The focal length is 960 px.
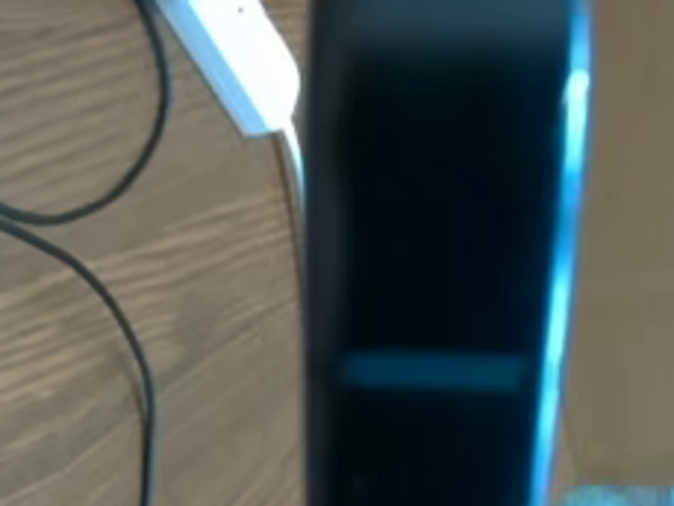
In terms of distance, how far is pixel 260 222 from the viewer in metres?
0.639

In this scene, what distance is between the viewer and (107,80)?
54.3cm

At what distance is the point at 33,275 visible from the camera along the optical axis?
47.8cm

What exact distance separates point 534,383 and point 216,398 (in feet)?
1.784

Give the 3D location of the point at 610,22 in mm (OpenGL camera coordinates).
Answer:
(259, 215, -925)

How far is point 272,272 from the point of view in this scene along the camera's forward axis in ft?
2.103

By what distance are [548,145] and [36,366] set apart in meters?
0.460

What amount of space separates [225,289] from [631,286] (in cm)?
53.1

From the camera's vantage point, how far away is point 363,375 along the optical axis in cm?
4.7

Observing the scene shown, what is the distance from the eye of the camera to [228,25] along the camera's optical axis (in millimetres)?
598

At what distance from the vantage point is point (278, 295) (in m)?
0.644

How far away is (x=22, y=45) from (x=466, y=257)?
1.615 ft

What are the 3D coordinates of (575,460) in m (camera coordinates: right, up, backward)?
(0.270, -0.236, -1.061)

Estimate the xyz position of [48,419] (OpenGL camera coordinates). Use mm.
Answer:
(-143, -83, -472)

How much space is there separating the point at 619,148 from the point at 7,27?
0.636m

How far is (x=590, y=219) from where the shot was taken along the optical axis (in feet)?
3.225

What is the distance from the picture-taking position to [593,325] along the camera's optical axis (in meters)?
1.010

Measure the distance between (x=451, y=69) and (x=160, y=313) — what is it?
520 millimetres
